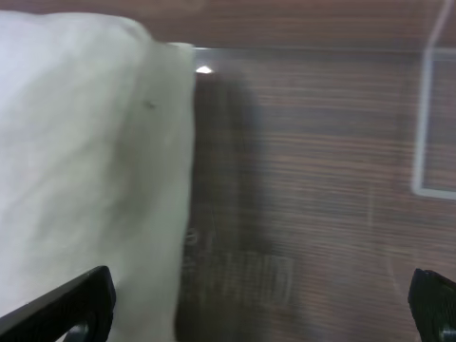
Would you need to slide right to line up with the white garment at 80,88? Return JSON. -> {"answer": false}
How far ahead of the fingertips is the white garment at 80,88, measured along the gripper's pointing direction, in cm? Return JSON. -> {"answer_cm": 4.1}
